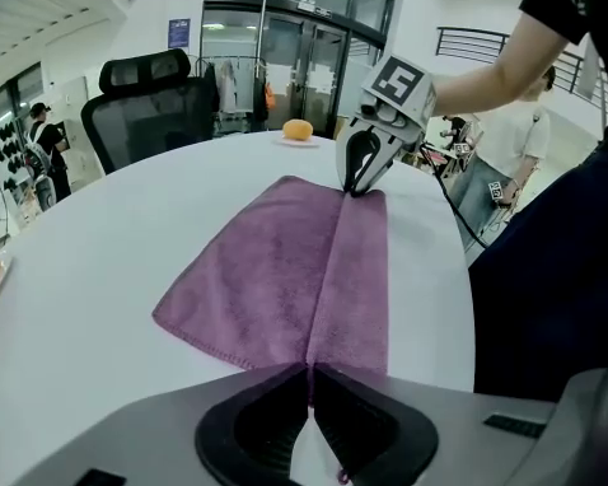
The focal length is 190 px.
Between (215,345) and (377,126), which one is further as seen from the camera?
(377,126)

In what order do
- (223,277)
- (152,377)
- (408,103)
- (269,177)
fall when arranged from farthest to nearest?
(269,177), (408,103), (223,277), (152,377)

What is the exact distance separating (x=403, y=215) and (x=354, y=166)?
4.35 inches

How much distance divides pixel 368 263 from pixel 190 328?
16.1 cm

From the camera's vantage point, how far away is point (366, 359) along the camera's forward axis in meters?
0.12

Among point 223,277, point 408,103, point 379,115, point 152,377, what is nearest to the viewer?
point 152,377

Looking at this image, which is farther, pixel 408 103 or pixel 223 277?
pixel 408 103

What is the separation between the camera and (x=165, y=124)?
62.3 centimetres

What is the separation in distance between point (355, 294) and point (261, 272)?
0.08 metres

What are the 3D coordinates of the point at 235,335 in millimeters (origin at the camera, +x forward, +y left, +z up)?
(114, 45, -60)

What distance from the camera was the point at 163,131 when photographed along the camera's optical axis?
2.057 ft

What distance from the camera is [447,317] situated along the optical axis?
142mm

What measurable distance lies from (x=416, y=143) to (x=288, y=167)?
0.23 m

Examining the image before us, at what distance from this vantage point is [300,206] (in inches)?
9.76

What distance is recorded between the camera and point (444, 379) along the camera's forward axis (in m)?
0.10

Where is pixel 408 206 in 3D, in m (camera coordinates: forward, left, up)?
(0.314, -0.184, 0.067)

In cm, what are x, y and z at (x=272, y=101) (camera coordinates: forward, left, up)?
(282.9, 51.5, 234.9)

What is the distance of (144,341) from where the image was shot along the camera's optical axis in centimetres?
9.9

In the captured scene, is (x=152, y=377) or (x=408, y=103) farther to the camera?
(x=408, y=103)

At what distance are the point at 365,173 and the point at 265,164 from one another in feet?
0.68

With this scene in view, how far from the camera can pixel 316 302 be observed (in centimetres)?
13.9

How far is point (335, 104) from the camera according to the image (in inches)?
140.83

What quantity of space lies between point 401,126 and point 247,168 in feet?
0.87
